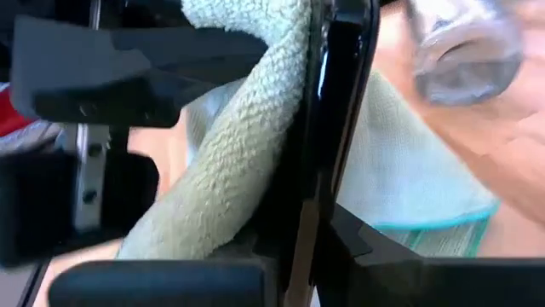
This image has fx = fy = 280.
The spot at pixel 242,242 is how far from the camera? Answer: 6.2cm
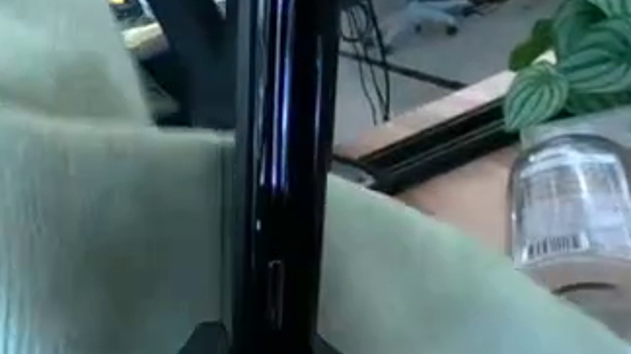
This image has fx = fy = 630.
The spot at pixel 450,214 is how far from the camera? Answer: 58.5cm
